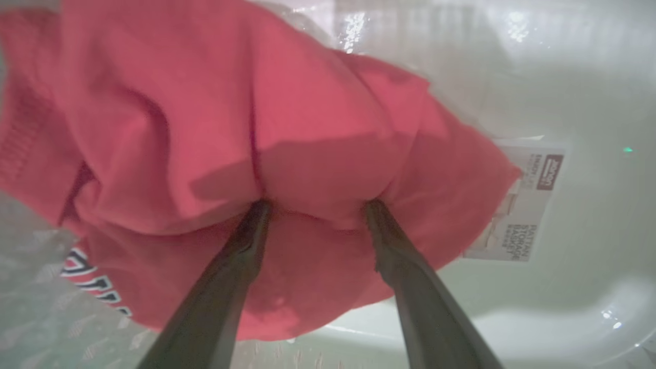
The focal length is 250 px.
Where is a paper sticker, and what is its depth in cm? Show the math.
Location: (527, 205)
Edge pixels: (498, 260), (532, 140)
Size in pixels = √((532 - 498)² + (260 - 140)²) = 125 px
Physical size ≈ 6.2 cm
Depth = focal length · physical size / size in pixels = 250 · 6.2 / 125 = 12.4 cm
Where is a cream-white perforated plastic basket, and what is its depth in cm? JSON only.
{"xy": [590, 256], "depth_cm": 11.7}
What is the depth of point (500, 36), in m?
0.092
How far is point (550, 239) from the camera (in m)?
0.121
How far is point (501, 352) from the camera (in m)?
0.150
